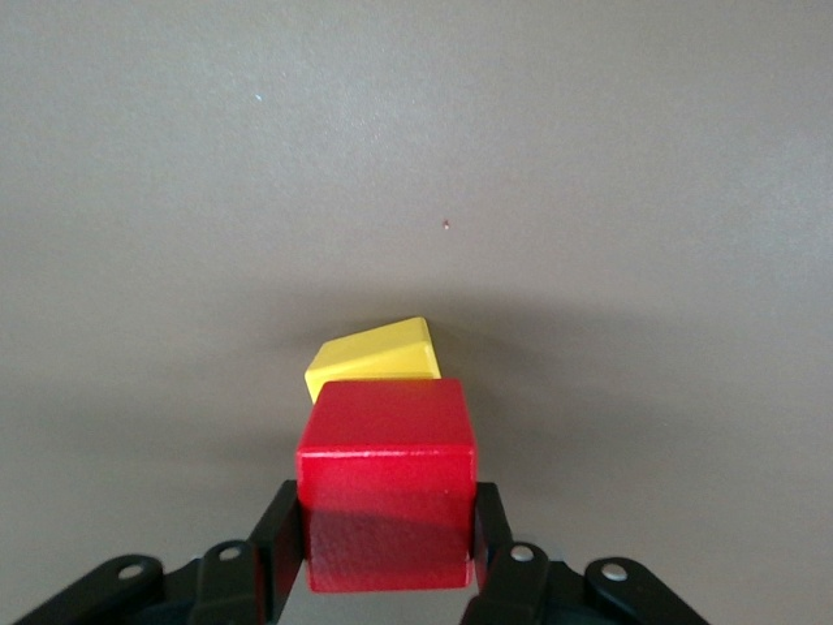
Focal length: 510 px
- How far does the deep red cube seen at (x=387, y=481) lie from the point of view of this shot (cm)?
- 14.5 cm
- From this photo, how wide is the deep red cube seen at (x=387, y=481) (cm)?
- 5.1 cm
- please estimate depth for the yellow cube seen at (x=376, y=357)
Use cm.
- 19.3 cm
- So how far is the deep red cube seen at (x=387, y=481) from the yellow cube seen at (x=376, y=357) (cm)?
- 5.8 cm
